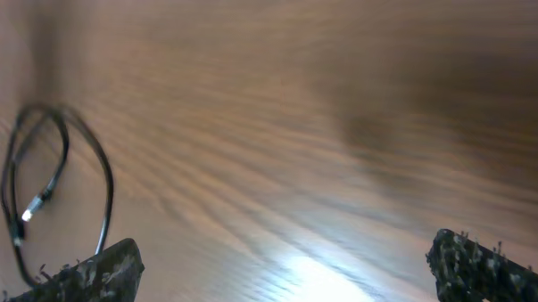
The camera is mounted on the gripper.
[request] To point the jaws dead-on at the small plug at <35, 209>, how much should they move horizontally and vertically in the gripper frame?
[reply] Left: 278 millimetres, then down: 118 millimetres.
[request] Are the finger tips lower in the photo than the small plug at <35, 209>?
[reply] Yes.
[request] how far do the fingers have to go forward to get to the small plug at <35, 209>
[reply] 200 millimetres.
